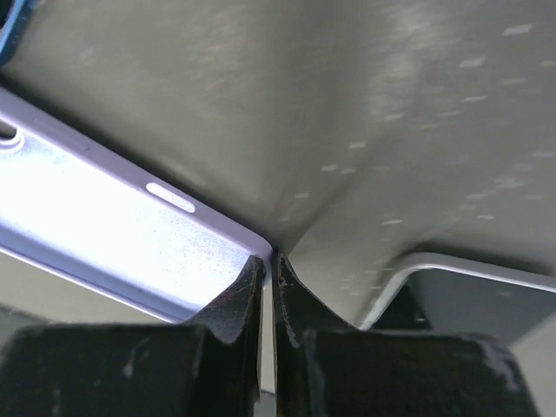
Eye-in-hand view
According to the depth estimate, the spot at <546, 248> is 135 mm from the camera.
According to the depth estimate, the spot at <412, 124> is 108 mm from the camera.
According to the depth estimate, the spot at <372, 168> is 119 mm from the camera.
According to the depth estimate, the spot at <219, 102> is 109 mm from the camera.
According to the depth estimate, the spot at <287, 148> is 118 mm from the camera.
